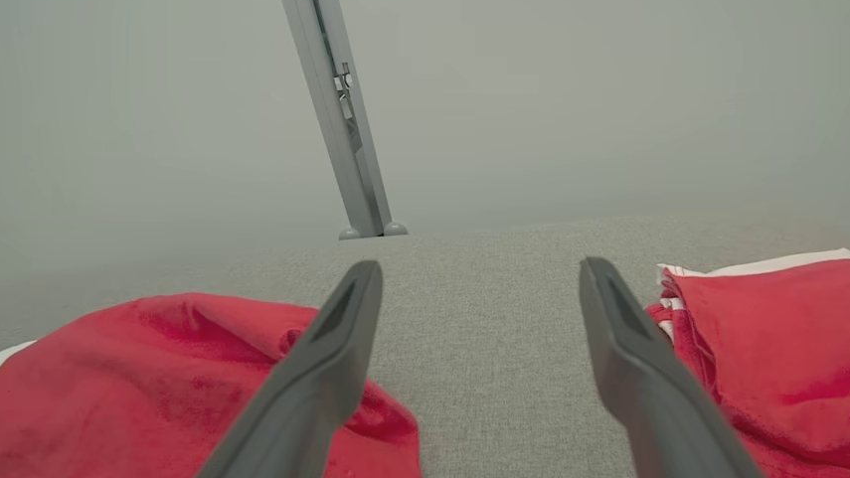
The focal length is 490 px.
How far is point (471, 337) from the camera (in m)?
0.33
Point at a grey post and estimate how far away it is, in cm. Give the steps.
Position in the image: (316, 34)
Edge pixels: (294, 41), (345, 27)
Span in the image = √((345 − 294)² + (41 − 27)²) = 53 px
Real span ≈ 7.4 cm
Depth = focal length × real span / span in the image = 490 × 7.4 / 53 = 68.4 cm
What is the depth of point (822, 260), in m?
0.30
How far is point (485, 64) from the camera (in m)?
0.68
